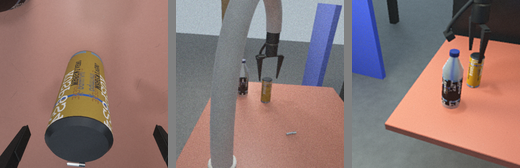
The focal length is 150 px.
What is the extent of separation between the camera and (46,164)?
1.244 ft

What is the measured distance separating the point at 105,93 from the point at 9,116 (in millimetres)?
228

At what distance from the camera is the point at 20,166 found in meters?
0.39

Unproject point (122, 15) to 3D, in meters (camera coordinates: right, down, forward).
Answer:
(0.048, -0.086, 0.181)

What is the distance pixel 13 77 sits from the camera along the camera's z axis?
0.788 ft

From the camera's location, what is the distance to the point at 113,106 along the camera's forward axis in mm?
263

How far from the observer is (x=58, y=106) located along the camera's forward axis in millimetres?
117

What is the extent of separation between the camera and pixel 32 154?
0.36 metres

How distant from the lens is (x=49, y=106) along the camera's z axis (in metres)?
0.27

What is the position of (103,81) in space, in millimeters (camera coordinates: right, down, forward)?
(22, -3, 160)

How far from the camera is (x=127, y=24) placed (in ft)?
0.61

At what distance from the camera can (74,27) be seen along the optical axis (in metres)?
0.19

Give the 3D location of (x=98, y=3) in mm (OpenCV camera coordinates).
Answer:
(18, -97, 176)
